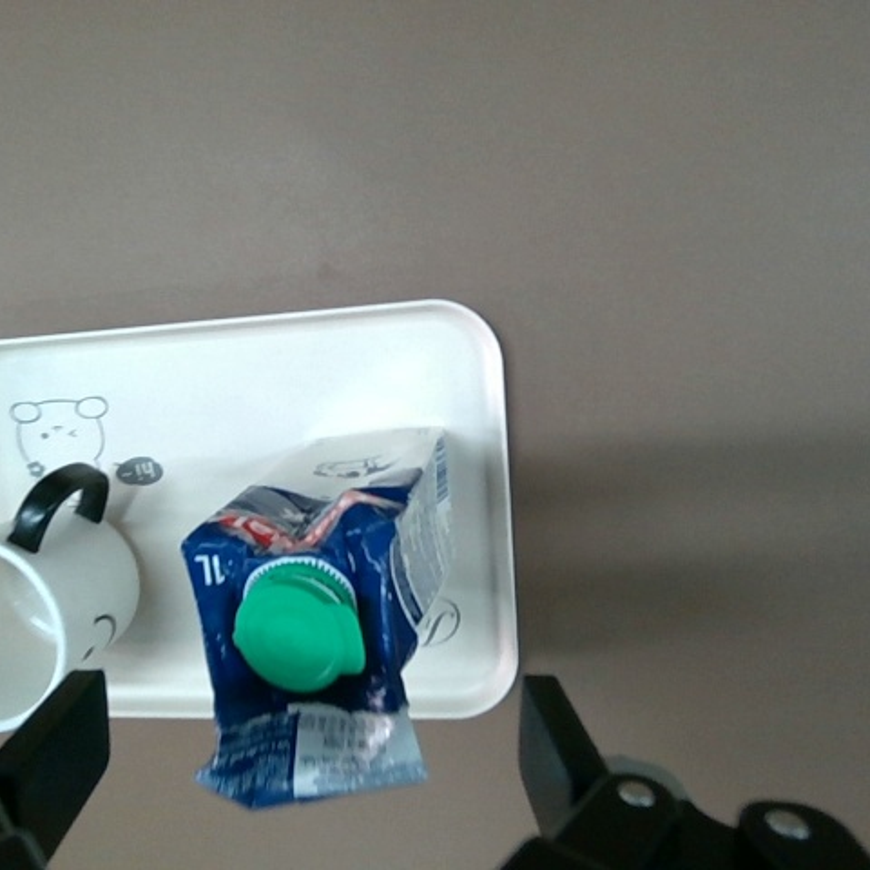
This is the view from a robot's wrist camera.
Question: To come in line with the gripper, should the tray at x=183, y=408 be moved right or left in this photo?
Answer: Right.

Question: Would the fingertips undershoot the level of the tray at x=183, y=408 were the gripper moved 50 cm forward along its axis? Yes or no?
Answer: No.

